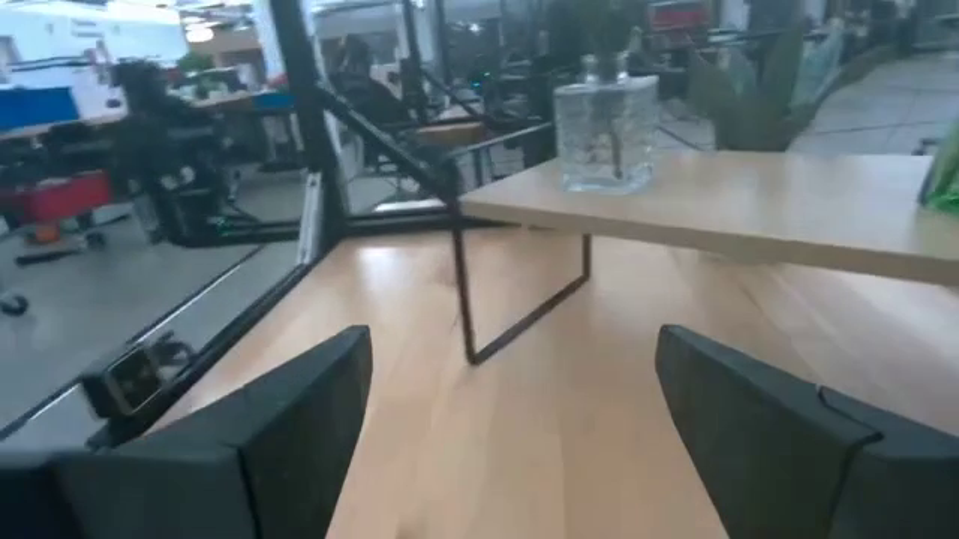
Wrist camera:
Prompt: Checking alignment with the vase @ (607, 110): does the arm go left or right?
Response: Right.

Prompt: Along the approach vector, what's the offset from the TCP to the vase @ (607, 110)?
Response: 23.5 cm.

